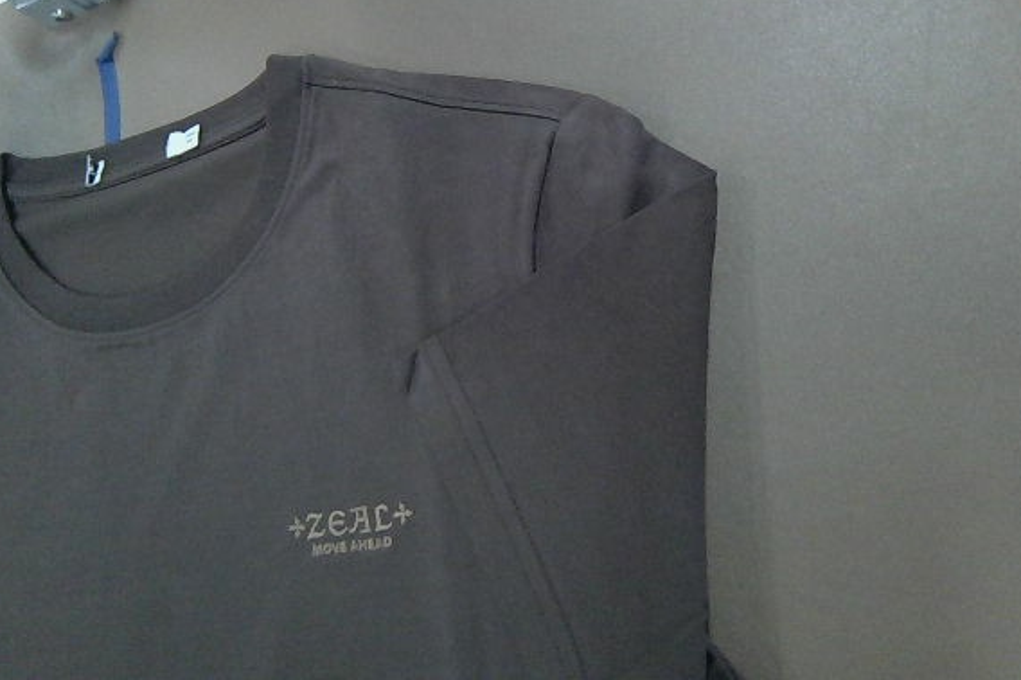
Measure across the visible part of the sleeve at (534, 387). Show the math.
Real size ≈ 11.3 cm
Endpoints: (412, 386), (703, 389)
Size in pixels = √((703 − 412)² + (389 − 386)²) = 291 px
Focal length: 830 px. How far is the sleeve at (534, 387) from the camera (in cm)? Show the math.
Distance from the camera = focal length × real size ÷ size in pixels = 830 × 11.3 ÷ 291 = 32.2 cm
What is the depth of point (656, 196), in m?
0.314
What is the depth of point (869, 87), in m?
0.298
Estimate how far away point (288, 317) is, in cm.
35.6
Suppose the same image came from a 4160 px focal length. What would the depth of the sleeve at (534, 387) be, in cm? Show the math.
Distance from the camera = focal length × real size ÷ size in pixels = 4160 × 11.3 ÷ 291 = 161.5 cm
